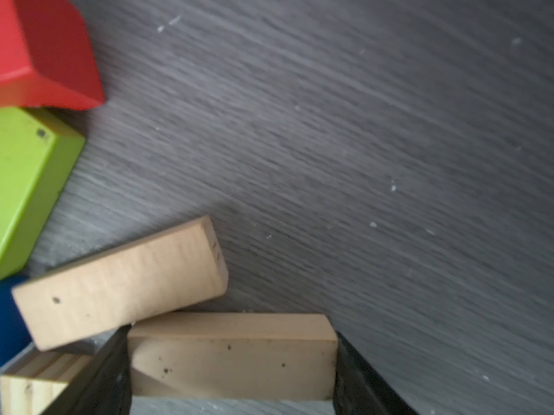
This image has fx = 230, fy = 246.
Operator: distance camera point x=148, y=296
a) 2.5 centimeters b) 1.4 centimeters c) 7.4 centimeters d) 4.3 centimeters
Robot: c) 7.4 centimeters
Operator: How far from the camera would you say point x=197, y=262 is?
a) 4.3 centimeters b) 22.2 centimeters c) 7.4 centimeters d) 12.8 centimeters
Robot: c) 7.4 centimeters
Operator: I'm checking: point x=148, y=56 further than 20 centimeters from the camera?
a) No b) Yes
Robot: a) No
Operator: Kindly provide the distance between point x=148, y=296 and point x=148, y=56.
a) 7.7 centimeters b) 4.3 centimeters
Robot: a) 7.7 centimeters
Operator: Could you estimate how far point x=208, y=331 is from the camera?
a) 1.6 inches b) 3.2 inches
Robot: b) 3.2 inches
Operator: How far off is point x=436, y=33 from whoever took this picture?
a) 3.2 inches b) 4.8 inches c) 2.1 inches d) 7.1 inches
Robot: a) 3.2 inches
